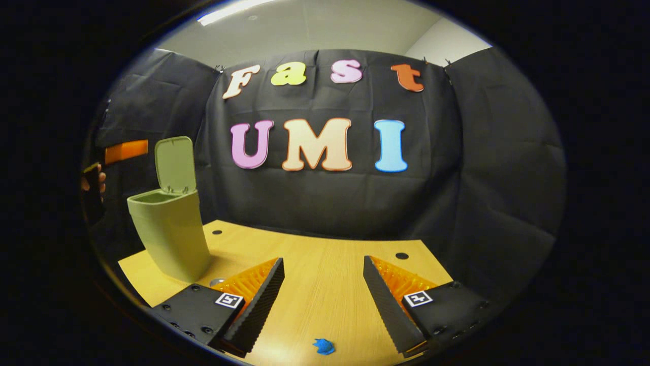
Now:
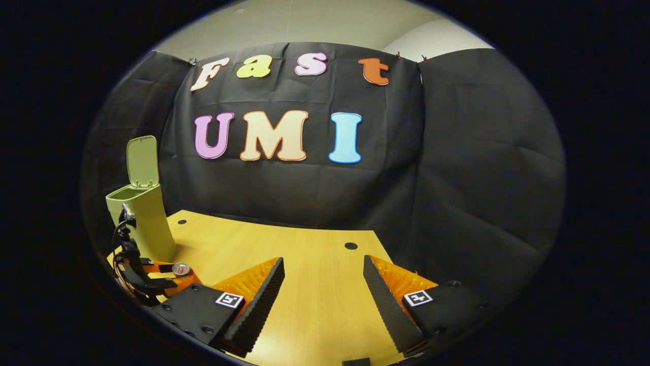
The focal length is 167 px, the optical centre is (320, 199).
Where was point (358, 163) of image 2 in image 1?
[404, 171]
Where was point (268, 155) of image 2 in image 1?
[312, 165]
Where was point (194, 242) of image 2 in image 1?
[230, 254]
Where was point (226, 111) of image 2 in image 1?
[264, 119]
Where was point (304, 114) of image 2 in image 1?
[347, 122]
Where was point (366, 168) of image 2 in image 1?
[413, 176]
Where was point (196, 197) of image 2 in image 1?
[233, 208]
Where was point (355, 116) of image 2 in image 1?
[398, 123]
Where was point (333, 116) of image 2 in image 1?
[376, 123]
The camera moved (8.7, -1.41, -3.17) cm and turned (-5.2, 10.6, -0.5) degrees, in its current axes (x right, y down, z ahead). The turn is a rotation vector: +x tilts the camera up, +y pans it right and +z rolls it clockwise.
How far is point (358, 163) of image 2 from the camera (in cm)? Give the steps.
In image 1: (404, 171)
Lens distortion: too large to triangulate
Estimated depth ≈ 83.9 cm
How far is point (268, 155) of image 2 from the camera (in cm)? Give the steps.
In image 1: (312, 165)
Lens distortion: too large to triangulate
Estimated depth ≈ 81.2 cm
